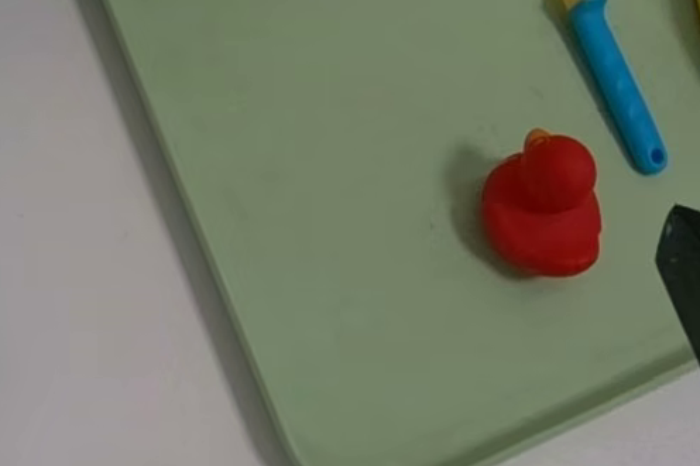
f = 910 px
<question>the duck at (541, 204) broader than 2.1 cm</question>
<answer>Yes</answer>
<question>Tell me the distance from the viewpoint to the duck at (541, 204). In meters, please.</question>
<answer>0.32</answer>
